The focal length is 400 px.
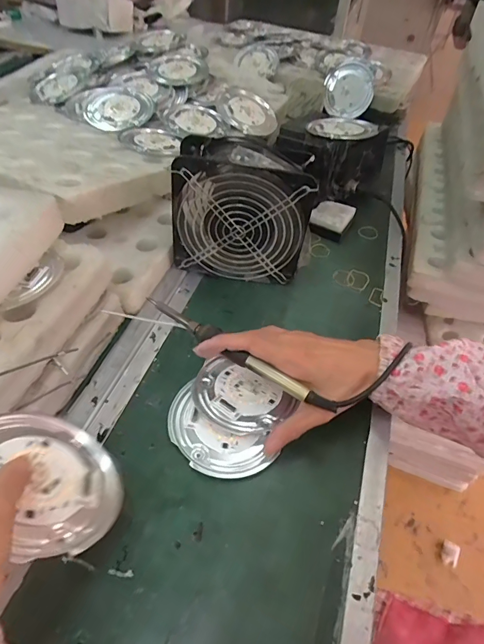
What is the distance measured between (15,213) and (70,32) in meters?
1.161

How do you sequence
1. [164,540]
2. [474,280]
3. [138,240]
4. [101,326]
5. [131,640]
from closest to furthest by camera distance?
[131,640]
[164,540]
[101,326]
[138,240]
[474,280]

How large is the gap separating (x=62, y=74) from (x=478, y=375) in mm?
800

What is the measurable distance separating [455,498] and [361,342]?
1102mm

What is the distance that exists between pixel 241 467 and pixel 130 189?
337 mm

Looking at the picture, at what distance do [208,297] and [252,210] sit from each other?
0.117 metres

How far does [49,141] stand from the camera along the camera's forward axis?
21.10 inches

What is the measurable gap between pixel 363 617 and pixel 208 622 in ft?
0.346

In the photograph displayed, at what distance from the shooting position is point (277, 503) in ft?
1.061

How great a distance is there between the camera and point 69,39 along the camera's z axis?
1195 millimetres

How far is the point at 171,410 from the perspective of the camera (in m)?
0.370

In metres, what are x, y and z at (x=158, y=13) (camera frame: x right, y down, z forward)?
(-0.252, -0.928, 1.202)

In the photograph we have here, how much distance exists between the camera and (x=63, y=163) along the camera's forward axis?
0.477 meters

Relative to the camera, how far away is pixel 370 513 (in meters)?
0.321

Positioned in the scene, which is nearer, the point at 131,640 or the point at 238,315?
the point at 131,640

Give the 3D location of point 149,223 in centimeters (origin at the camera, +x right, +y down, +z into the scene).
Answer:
(-12.2, -13.1, 53.1)

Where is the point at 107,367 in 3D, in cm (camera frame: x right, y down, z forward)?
(-13.4, 4.5, 39.6)

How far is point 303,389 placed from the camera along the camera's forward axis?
1.118 feet

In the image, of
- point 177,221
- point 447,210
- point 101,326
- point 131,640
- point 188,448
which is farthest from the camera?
point 447,210

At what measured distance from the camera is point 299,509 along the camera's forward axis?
1.052 ft

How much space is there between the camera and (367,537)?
0.309 m

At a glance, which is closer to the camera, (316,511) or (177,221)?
(316,511)

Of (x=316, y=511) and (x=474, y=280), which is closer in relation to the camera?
(x=316, y=511)
